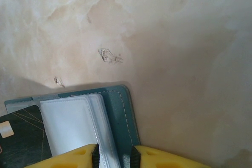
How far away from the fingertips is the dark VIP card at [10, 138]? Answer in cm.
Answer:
8.6 centimetres
